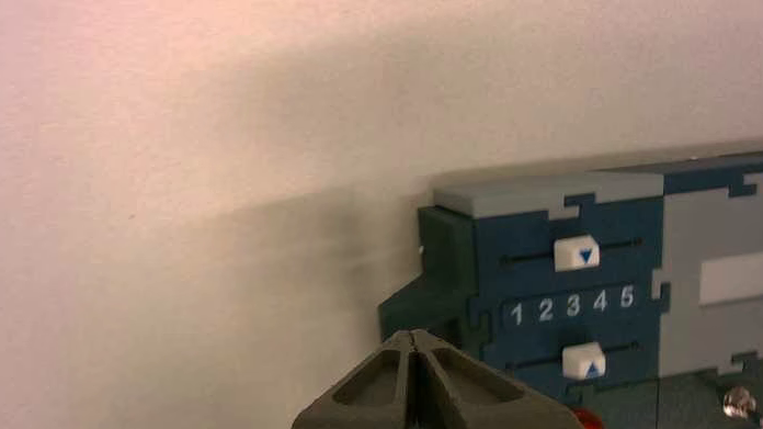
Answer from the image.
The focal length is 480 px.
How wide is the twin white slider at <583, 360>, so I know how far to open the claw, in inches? I'd estimate 0.8 inches.
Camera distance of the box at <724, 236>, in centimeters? Its depth is about 24.5 centimeters.
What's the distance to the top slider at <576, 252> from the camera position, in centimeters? Maybe 21.7 centimeters.
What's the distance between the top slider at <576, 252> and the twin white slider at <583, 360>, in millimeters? That's roughly 54 millimeters.
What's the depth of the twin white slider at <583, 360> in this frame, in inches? 9.0 inches from the camera.
